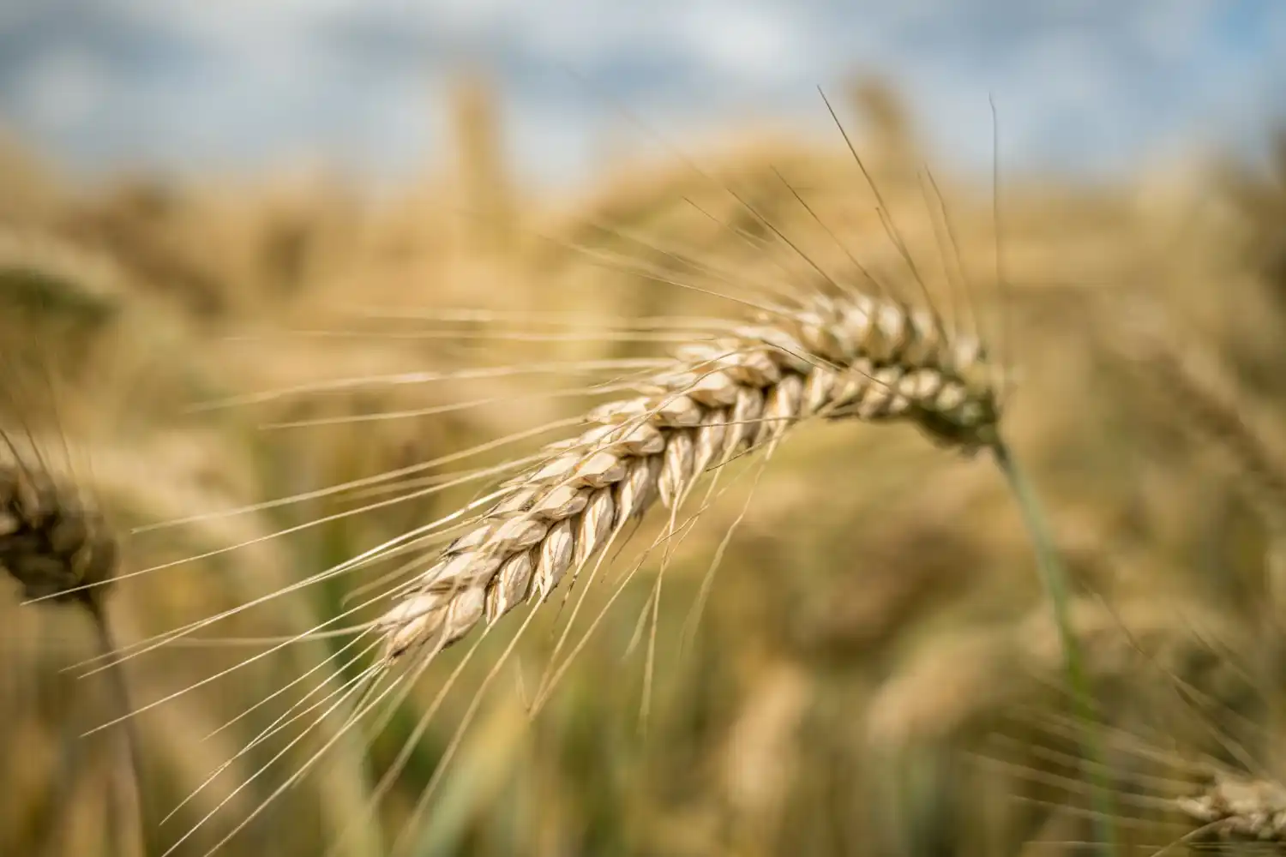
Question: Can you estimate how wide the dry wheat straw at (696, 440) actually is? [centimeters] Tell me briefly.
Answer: Around 1.3 centimeters, I'd say.

